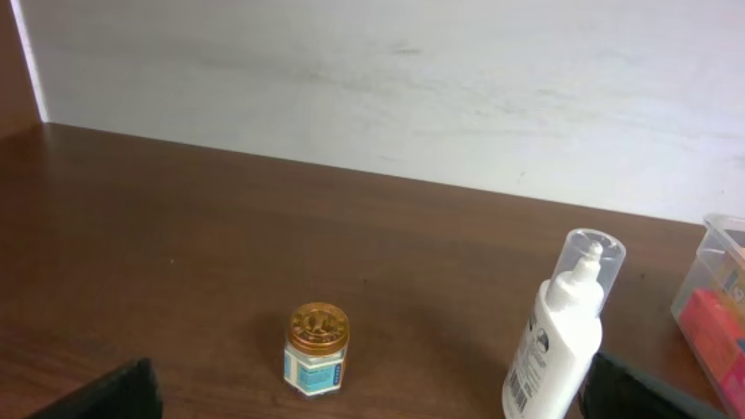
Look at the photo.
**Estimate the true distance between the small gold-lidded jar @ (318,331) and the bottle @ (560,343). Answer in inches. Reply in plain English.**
As the crow flies, the small gold-lidded jar @ (318,331) to the bottle @ (560,343) is 5.5 in.

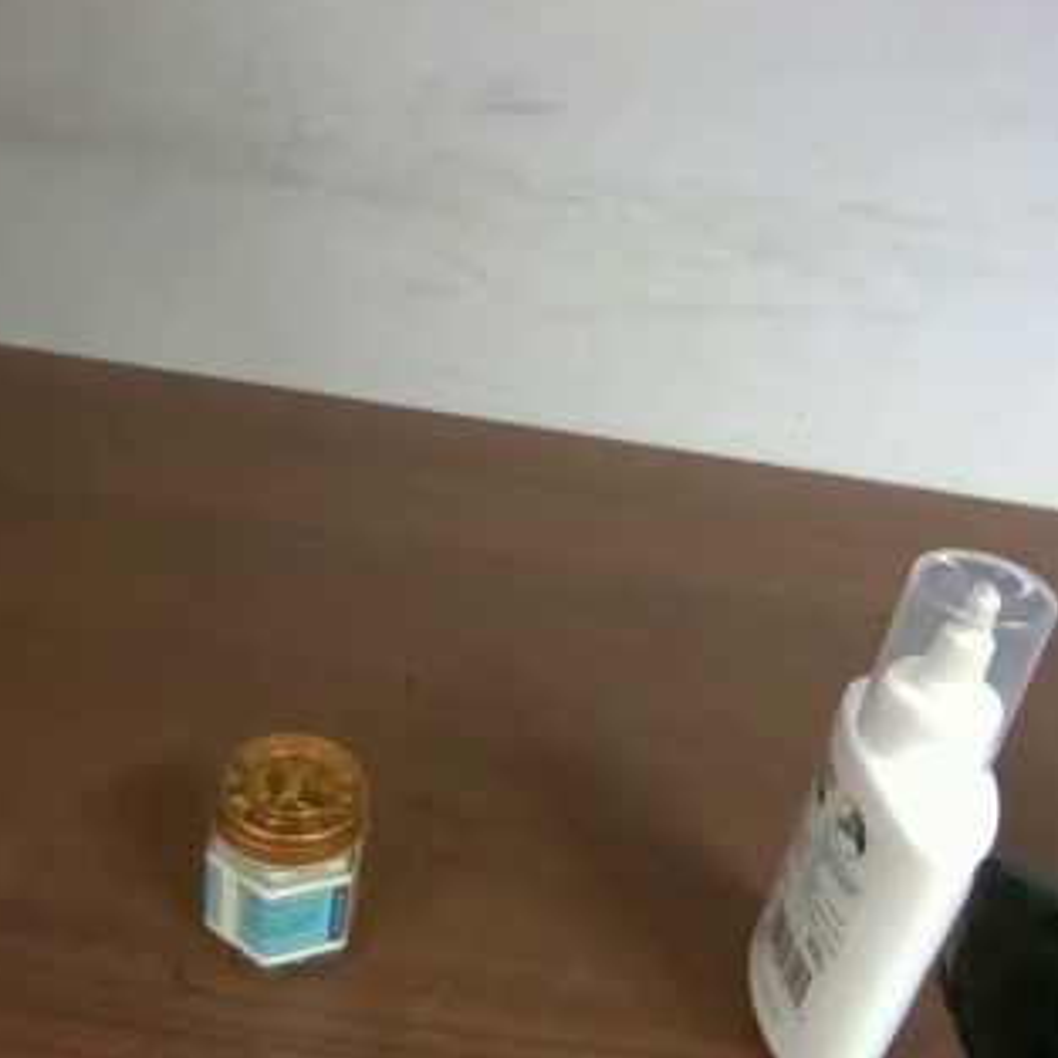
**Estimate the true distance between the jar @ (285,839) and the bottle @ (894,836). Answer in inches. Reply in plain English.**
As the crow flies, the jar @ (285,839) to the bottle @ (894,836) is 5.5 in.

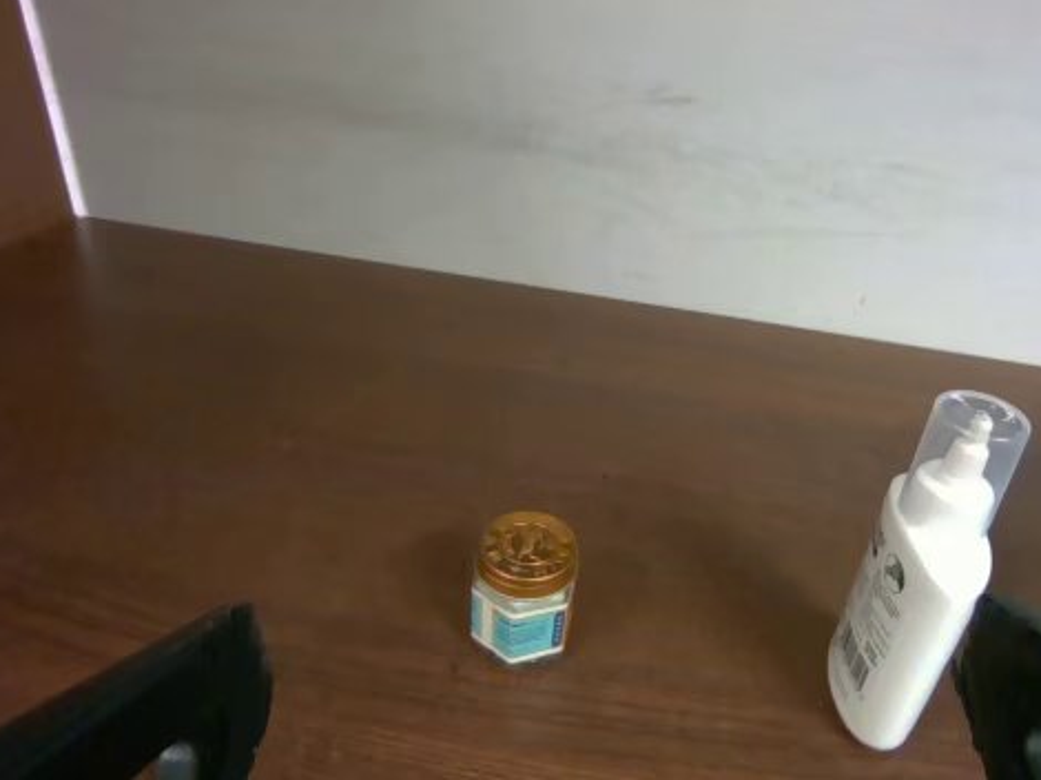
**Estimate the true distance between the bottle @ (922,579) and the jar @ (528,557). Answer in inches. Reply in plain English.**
As the crow flies, the bottle @ (922,579) to the jar @ (528,557) is 5.5 in.

